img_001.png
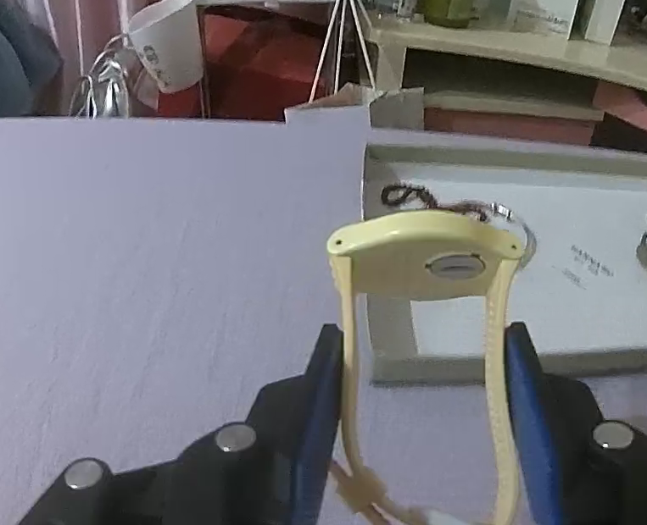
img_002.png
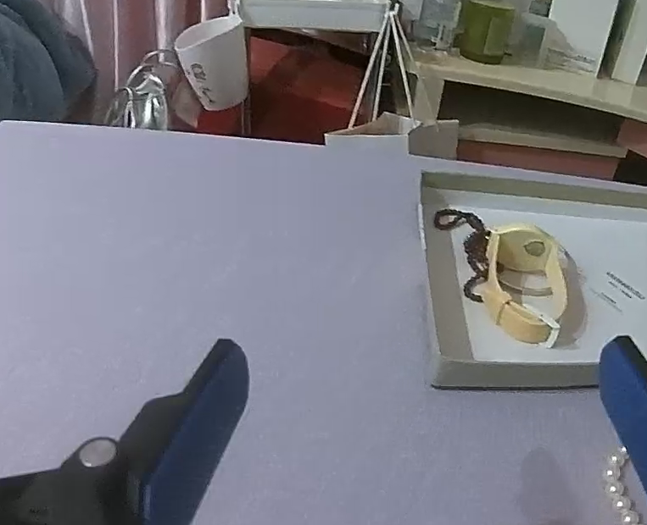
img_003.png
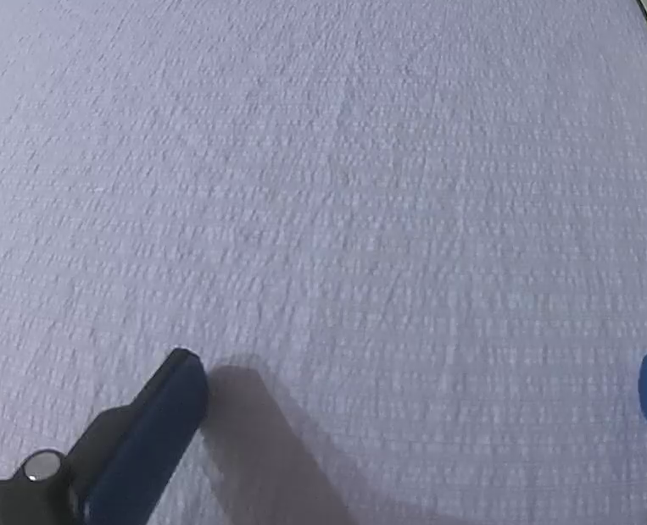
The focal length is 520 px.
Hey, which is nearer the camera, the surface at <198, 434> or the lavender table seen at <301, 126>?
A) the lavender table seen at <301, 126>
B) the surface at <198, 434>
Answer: B) the surface at <198, 434>
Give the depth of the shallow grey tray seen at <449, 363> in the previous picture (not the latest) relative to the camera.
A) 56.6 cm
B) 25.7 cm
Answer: B) 25.7 cm
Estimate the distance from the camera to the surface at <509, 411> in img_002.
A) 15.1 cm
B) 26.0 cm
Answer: B) 26.0 cm
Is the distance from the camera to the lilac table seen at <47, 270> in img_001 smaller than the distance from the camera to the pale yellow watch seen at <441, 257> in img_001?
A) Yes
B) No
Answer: B) No
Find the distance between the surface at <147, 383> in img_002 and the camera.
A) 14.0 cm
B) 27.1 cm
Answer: B) 27.1 cm
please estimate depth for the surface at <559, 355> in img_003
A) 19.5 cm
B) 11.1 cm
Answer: B) 11.1 cm
